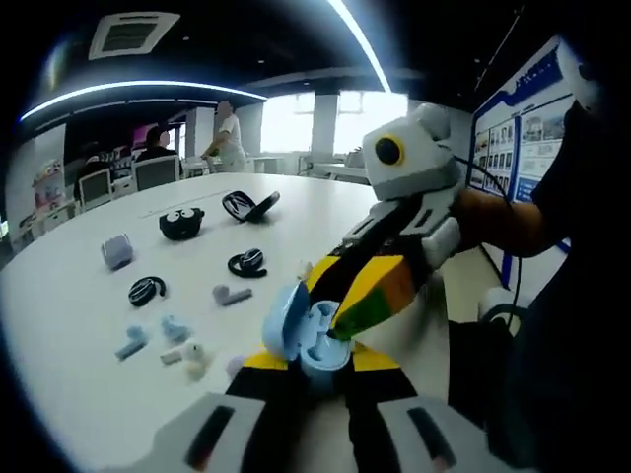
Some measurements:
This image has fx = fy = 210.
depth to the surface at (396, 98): 349.3 cm.
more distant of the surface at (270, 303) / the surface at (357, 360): The surface at (270, 303).
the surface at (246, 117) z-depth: 489.7 cm.
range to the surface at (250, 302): 16.3 cm.
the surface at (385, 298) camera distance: 9.6 cm.
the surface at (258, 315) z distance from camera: 15.0 cm.
